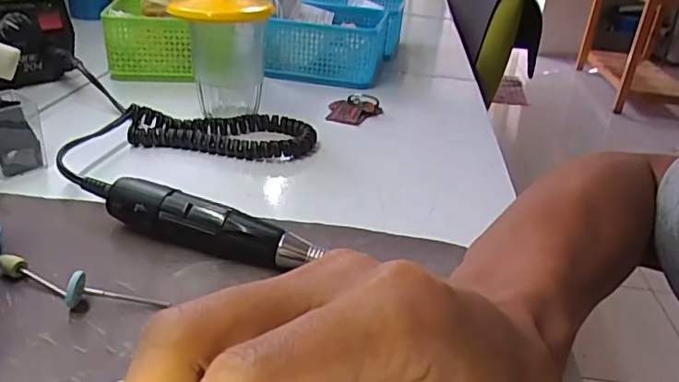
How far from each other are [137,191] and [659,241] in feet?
0.99

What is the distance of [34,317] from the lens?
25.8 cm

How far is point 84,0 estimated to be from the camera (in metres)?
0.79

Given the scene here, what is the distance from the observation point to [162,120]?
43.9cm

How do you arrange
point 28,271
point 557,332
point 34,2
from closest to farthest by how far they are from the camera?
point 557,332
point 28,271
point 34,2

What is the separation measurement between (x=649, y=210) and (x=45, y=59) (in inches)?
20.68

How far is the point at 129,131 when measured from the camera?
0.43 meters

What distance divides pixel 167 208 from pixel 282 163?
137mm

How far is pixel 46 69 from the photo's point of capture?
0.54 meters

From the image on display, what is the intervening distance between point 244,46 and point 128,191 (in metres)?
0.21

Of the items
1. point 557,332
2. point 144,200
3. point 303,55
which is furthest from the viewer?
point 303,55

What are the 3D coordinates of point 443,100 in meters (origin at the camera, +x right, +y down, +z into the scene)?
(0.117, -0.102, 0.629)

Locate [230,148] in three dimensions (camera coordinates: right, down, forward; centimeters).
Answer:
(-8.4, -3.3, 42.9)

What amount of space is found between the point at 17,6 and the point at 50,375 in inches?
15.87

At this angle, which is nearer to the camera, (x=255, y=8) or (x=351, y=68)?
(x=255, y=8)

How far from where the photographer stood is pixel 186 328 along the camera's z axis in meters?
0.12

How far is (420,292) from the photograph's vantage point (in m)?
0.13

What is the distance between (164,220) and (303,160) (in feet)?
0.50

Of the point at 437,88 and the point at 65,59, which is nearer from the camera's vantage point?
the point at 65,59

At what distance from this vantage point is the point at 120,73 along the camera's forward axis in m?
0.57

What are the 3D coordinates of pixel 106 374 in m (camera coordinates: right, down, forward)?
(-0.096, 0.076, 0.230)

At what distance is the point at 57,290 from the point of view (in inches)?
10.79

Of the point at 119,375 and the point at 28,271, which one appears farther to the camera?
the point at 28,271
